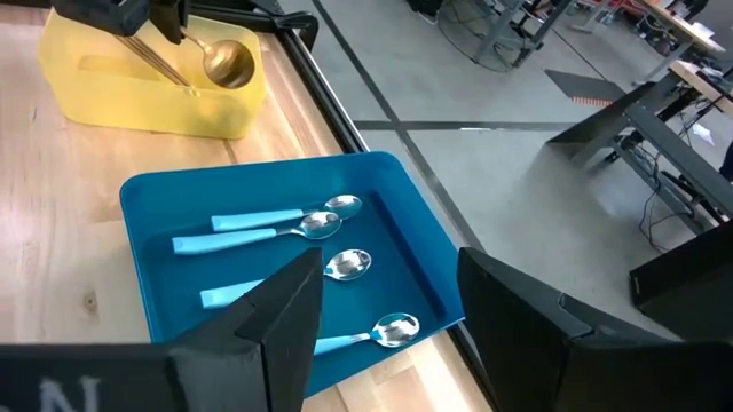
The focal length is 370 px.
### How far am I from the gold spoon seen at (227, 56), measured at the fingertips?
A) 65.8 cm B) 22.6 cm C) 112.1 cm D) 38.6 cm
D

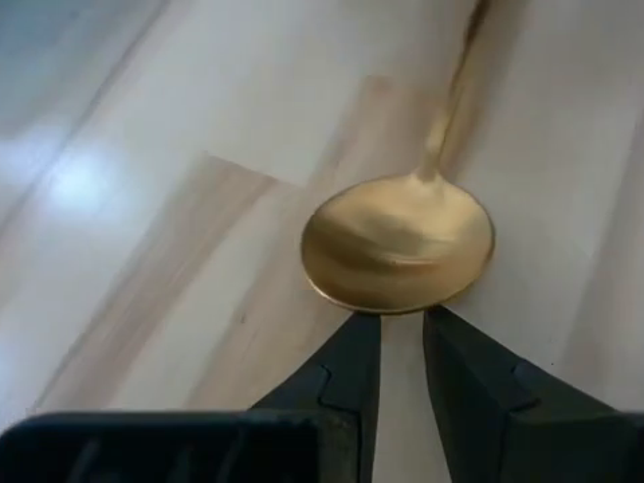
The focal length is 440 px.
### How far am I from the gold spoon, measured at the fingertips?
A) 5.5 cm B) 2.5 cm
B

